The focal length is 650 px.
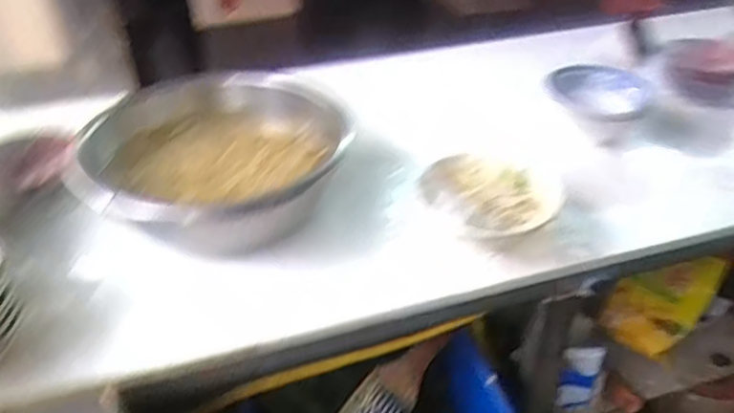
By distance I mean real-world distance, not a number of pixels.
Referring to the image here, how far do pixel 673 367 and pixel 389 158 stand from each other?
684 millimetres

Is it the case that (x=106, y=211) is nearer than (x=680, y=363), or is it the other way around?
(x=106, y=211)

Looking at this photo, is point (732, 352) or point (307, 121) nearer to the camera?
point (307, 121)

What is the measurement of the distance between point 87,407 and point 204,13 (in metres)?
1.655

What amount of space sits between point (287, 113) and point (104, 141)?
0.287 m

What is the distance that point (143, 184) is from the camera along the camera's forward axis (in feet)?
3.111

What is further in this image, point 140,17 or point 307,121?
point 140,17

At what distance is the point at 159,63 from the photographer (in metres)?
2.082

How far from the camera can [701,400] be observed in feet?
4.814

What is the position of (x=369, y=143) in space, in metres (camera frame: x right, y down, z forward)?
(0.004, -0.100, 1.042)

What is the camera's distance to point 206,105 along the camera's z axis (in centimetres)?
97.8

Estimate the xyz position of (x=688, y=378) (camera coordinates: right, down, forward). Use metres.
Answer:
(0.566, 0.302, 1.153)

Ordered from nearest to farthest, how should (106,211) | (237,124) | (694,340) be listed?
(106,211), (237,124), (694,340)

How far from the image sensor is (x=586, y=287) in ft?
2.892

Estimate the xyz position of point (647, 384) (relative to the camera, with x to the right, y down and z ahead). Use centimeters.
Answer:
(48.8, 31.0, 113.9)

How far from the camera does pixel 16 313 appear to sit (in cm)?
73.6

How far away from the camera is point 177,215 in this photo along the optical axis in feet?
2.644

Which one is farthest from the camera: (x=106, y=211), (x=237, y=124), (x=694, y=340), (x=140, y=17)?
(x=140, y=17)

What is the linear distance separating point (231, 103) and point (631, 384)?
32.77 inches

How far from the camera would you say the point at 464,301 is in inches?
34.12

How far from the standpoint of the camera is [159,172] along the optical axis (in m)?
0.974

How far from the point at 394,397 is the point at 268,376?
21.1 cm

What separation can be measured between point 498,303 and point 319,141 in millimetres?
388
